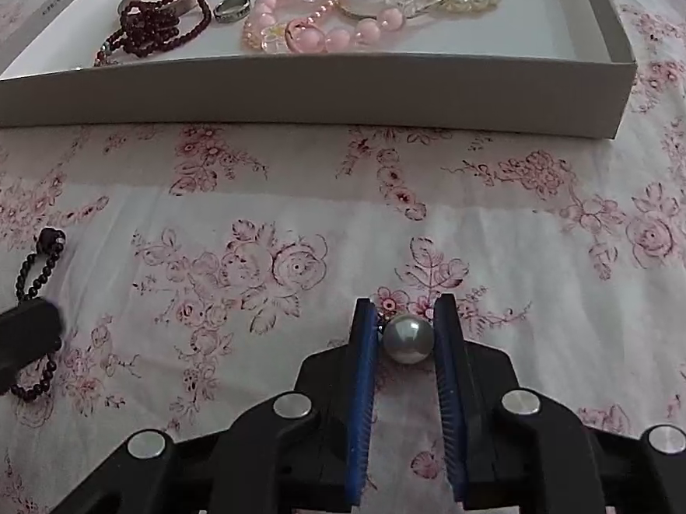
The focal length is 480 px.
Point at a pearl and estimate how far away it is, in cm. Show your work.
Location: (408, 334)
Endpoints: (407, 313), (407, 365)
Apparent size = 365 - 313 = 52 px
Physical size ≈ 1.3 cm
Distance from the camera = focal length · physical size / apparent size = 480 · 1.3 / 52 = 12.0 cm
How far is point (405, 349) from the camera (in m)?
0.117
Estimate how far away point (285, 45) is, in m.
0.208
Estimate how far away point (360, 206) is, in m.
0.155
